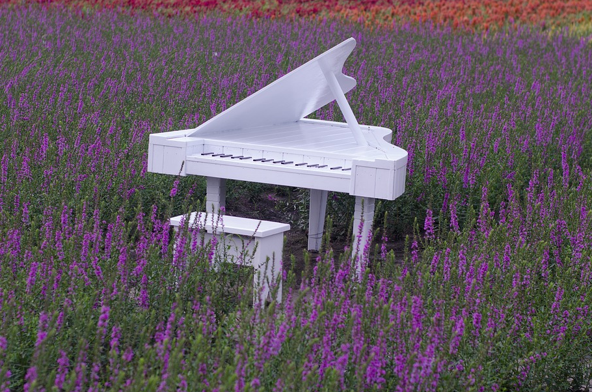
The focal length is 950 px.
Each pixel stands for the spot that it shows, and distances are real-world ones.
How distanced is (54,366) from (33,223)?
2.97ft

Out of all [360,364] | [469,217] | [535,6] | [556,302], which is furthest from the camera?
[535,6]

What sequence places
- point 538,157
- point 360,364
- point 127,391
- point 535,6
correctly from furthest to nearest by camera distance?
point 535,6 → point 538,157 → point 360,364 → point 127,391

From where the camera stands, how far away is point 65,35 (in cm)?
1080

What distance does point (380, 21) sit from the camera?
14521 mm

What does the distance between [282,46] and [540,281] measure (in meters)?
7.15

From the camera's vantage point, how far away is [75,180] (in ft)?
15.6

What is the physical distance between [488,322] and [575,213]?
69.2 inches

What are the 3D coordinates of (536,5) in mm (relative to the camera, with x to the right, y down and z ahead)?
(4667, -3699, 18612)

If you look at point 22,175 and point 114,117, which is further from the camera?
point 114,117

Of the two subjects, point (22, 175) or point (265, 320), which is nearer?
point (265, 320)

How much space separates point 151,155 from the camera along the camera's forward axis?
425cm

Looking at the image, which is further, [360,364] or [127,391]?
[360,364]

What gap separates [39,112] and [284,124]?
82.7 inches

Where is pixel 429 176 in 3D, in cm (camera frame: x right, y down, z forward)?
(75, -11, 537)

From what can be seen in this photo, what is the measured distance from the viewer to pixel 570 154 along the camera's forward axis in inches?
261

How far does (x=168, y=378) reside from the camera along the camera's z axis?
6.99 ft

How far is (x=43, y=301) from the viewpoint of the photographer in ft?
9.72

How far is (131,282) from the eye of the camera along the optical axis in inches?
131

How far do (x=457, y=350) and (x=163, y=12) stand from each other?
12655 mm

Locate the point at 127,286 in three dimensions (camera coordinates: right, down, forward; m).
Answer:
(-0.54, 0.29, 3.02)

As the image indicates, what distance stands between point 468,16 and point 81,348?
14.4 metres

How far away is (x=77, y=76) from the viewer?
8.02 meters
